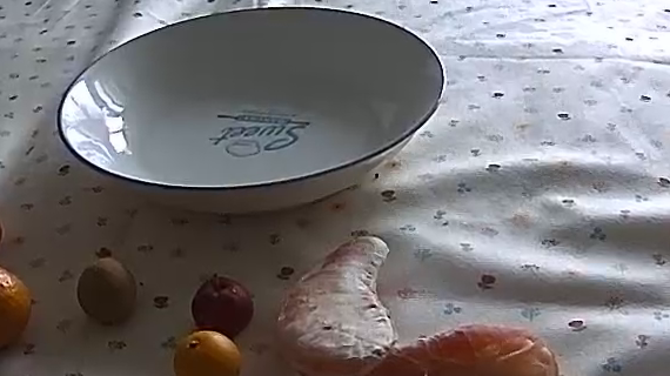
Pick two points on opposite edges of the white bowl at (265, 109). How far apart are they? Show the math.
Real size ~ 20.1 cm
Opposite edges: (62, 135), (442, 87)
Apparent size = sqrt((442 - 62)**2 + (135 - 87)**2) = 383 px
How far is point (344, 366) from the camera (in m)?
0.31
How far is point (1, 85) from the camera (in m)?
0.60
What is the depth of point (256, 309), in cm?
38.0
